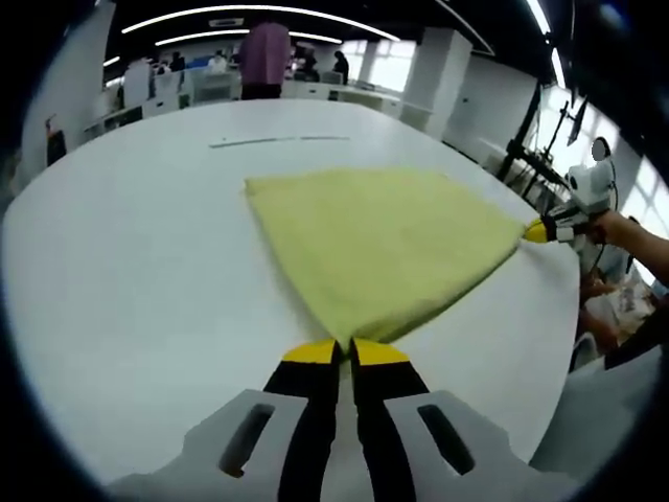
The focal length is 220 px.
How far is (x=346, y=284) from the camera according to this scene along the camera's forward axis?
15.4cm

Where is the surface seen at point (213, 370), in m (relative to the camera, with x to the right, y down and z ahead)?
(-0.077, 0.074, 0.099)

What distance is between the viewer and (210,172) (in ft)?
0.84

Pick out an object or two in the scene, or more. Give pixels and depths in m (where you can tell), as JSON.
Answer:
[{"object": "white table", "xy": [136, 272]}, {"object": "yellow garment", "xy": [387, 246], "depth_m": 0.195}]

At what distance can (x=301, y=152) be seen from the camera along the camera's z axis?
1.143 feet

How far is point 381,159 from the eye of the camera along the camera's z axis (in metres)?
0.39

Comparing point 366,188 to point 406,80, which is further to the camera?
point 406,80

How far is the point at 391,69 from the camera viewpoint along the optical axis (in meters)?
4.13

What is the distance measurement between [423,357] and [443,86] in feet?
16.00

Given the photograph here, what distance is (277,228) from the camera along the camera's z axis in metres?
0.19

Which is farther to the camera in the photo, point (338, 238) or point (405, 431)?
point (338, 238)

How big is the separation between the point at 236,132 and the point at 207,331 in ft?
1.40

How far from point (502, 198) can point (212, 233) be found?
0.58 m

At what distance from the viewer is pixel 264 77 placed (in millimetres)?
1502

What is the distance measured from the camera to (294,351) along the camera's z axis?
97mm

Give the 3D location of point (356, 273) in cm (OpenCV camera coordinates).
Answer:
(1.0, 2.0, 16.4)

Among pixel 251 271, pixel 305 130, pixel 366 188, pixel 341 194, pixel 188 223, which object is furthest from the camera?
pixel 305 130

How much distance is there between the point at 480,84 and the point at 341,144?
17.635ft
